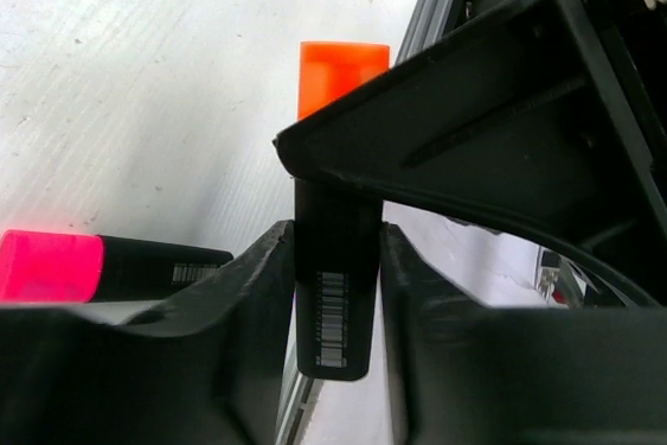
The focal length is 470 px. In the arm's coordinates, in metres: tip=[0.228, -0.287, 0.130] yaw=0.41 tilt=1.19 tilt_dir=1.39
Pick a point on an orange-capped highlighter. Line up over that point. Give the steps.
Orange-capped highlighter: at (338, 223)
Where the gripper would land: (148, 216)
Error right in the picture: about -0.012 m (measured parallel to the ground, though from here the point appears right of the landing spot)
Error up in the picture: about 0.004 m
Picture right, in the arm's axes = (cos(yaw), sin(yaw)) = (cos(0.41), sin(0.41)) = (0.917, 0.399)
Picture up, in the arm's axes = (-sin(yaw), cos(yaw)) = (-0.399, 0.917)
Move = error right * picture right + error up * picture up = -0.012 * (0.917, 0.399) + 0.004 * (-0.399, 0.917) = (-0.013, -0.001) m
Goal = tip + move = (0.228, -0.287) + (-0.013, -0.001) = (0.215, -0.288) m
Distance to move = sqrt((-0.013)^2 + (-0.001)^2) = 0.013 m
Already lined up (within 0.02 m)? 0.013 < 0.02, so yes
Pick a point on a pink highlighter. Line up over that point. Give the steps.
Pink highlighter: at (38, 266)
Where the gripper would land: (148, 216)
Error right in the picture: about -0.051 m
Error up in the picture: about -0.014 m
Picture right, in the arm's axes = (cos(yaw), sin(yaw)) = (cos(0.41), sin(0.41)) = (0.917, 0.399)
Picture up, in the arm's axes = (-sin(yaw), cos(yaw)) = (-0.399, 0.917)
Move = error right * picture right + error up * picture up = -0.051 * (0.917, 0.399) + (-0.014) * (-0.399, 0.917) = (-0.041, -0.033) m
Goal = tip + move = (0.228, -0.287) + (-0.041, -0.033) = (0.187, -0.320) m
Distance to move = sqrt((-0.041)^2 + (-0.033)^2) = 0.053 m
Already lined up (within 0.02 m)? 0.053 >= 0.02, so no
